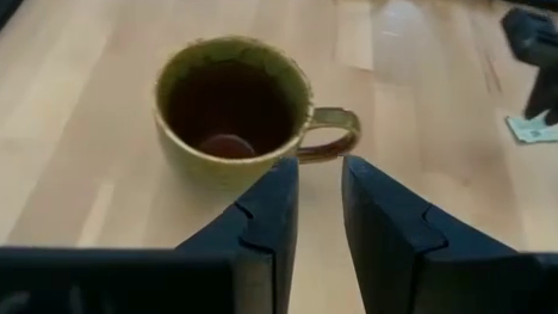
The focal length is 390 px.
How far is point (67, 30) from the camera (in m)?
0.392
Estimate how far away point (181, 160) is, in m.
0.233
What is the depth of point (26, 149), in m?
0.316
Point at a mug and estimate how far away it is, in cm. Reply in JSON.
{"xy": [236, 111], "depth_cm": 32.2}
